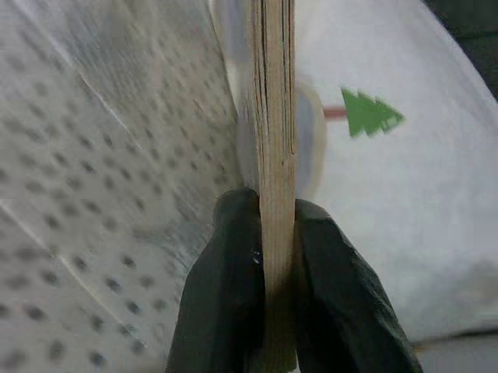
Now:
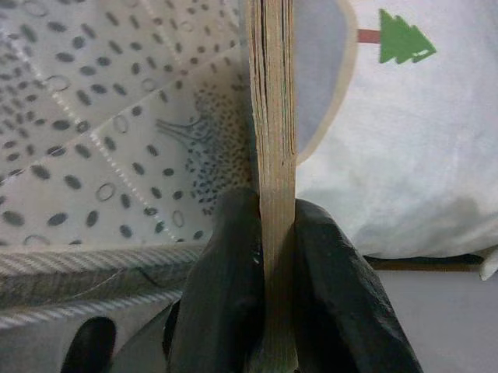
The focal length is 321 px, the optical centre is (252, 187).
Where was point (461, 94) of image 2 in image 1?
[444, 152]
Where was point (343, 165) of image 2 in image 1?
hidden
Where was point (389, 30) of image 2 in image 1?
[353, 104]
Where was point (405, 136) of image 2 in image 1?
[393, 203]
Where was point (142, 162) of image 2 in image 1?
[117, 275]
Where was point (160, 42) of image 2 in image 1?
[136, 152]
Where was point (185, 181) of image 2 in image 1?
[167, 284]
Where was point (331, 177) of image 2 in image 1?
hidden
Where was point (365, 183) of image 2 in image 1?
hidden
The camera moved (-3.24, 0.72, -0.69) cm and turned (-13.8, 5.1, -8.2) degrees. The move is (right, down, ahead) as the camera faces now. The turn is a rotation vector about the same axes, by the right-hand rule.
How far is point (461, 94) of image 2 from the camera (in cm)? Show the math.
Same point in image 1: (444, 152)
Lens distortion: small
With the camera's turn undone = (444, 152) rotated by (13.8, -5.1, 8.2) degrees = (423, 101)
Shift in x = 423 − 461 = -38 px
Pixels from centre = 423 − 252 = 171 px
Depth = (focal length × move right − pixels from centre × move ahead) ÷ shift = (321 × (-3.24) − 171 × (-0.69)) ÷ (-38) = (-1040.04 − (-117.99)) ÷ (-38) = -922.05 ÷ (-38) = 24.3 cm
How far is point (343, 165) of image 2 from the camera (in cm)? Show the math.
Same point in image 1: hidden, so can't triangulate
Estimated depth ≈ 22.6 cm
